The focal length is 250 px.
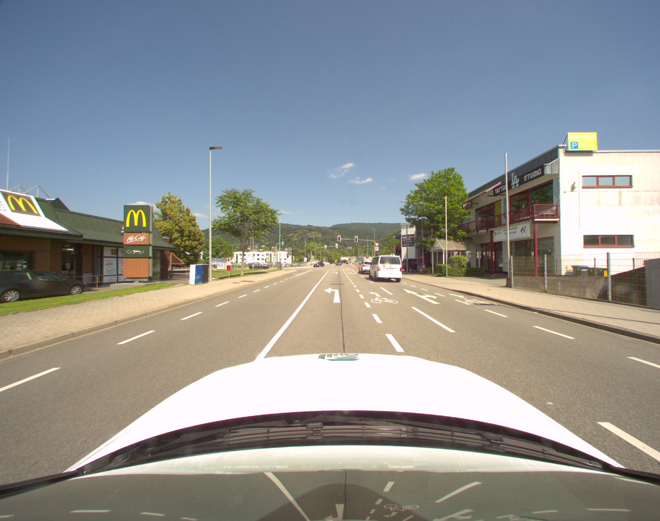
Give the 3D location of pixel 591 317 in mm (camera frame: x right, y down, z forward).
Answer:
(6723, 1450, 6249)

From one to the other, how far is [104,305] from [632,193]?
2929 cm

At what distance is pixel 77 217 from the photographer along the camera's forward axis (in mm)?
18007

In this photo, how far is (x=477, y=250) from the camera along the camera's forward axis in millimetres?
26441

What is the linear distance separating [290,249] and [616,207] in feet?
107

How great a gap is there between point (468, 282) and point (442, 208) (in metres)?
10.4

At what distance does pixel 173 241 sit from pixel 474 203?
136 feet

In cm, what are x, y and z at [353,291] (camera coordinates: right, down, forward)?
(116, 147, 1188)

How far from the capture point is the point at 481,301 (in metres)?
9.35

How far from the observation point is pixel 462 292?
1238cm

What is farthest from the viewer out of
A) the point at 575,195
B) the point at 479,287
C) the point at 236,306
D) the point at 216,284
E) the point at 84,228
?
the point at 84,228

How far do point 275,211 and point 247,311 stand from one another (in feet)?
62.4

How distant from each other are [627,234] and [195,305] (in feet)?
85.2

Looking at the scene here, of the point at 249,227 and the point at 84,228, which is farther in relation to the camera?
the point at 249,227

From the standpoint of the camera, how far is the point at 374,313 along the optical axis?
7071 mm

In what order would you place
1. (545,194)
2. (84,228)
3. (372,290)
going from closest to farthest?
(372,290)
(84,228)
(545,194)

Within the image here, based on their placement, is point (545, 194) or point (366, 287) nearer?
point (366, 287)

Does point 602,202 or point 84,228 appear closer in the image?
point 602,202

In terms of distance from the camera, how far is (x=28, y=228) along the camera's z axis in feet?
40.0

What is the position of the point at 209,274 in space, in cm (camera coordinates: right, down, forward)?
(-803, 93, 1684)

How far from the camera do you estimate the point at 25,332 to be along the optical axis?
545 cm

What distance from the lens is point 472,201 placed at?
1065 inches

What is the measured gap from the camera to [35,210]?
13688 mm
